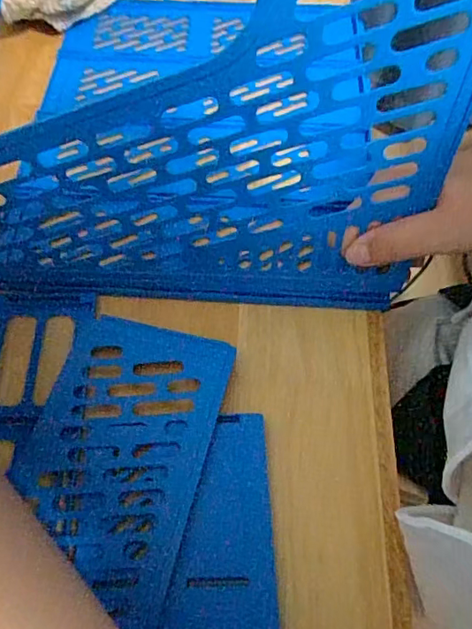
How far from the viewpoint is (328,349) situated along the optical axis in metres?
0.311

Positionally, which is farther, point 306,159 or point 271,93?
point 306,159

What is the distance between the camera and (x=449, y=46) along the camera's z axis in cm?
21.5

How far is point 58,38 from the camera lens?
0.458 metres

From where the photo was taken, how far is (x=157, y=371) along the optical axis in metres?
0.285

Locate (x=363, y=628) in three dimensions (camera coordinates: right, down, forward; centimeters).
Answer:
(5.6, 14.5, 22.7)

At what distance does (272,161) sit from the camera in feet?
0.841

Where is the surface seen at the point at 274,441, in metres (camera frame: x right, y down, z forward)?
(0.019, 0.072, 0.277)

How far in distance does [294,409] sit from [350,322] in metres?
0.069

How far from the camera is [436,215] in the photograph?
0.269 m

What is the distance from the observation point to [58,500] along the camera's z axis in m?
0.245

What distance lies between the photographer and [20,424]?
0.877 ft

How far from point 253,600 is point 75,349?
164 millimetres

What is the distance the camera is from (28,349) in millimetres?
299

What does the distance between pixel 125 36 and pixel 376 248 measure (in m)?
0.326

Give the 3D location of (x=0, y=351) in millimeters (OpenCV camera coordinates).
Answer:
(-145, 25, 300)

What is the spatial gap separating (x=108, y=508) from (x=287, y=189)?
185mm

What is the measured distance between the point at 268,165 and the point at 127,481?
0.569 ft

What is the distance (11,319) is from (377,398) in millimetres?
223
